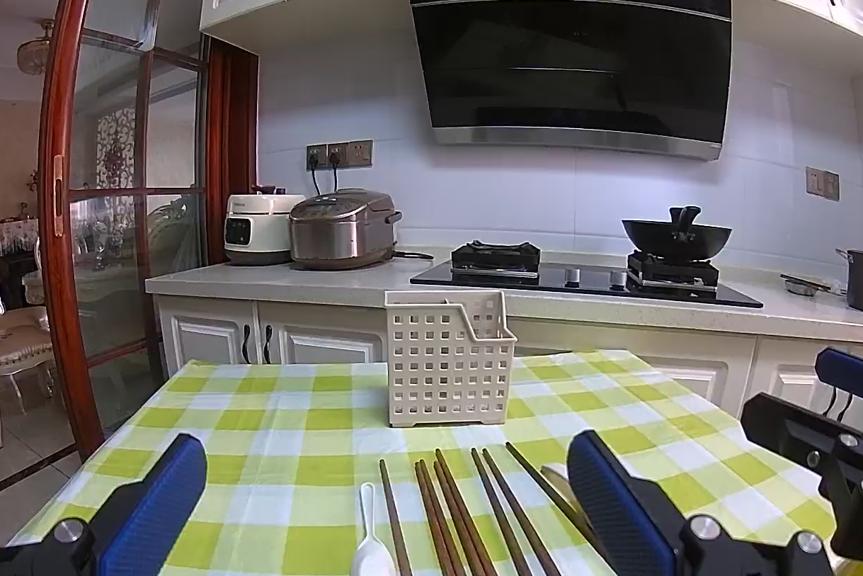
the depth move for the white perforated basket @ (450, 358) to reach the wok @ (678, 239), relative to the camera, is farther
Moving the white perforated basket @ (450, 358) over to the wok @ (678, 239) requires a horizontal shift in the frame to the right.
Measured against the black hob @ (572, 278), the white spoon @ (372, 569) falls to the left in the image.
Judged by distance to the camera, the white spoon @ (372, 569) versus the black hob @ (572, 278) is closer.
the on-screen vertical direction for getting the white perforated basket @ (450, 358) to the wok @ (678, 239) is up
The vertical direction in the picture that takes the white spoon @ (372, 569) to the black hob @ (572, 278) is up.
